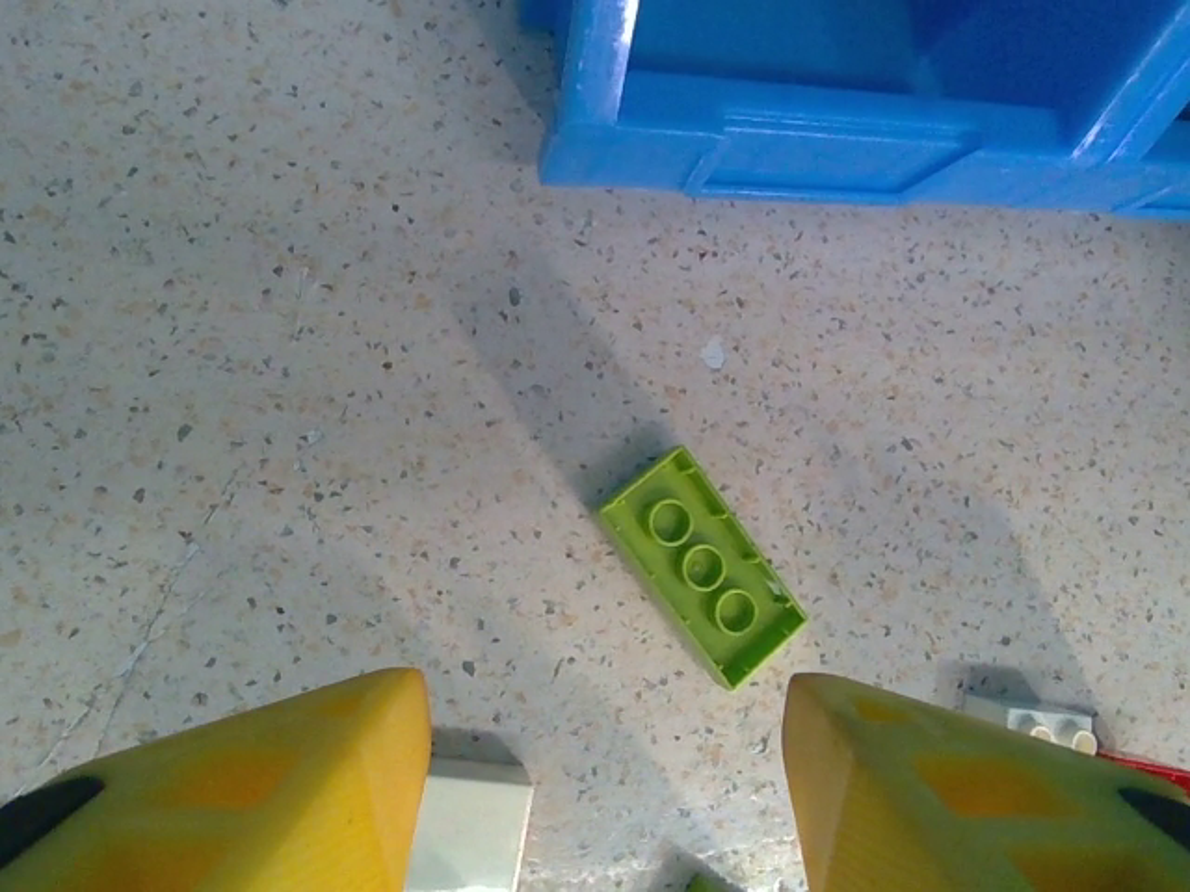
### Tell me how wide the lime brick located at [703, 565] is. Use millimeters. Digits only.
31

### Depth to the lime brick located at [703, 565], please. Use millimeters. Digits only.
207

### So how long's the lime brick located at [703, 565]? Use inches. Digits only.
2.4

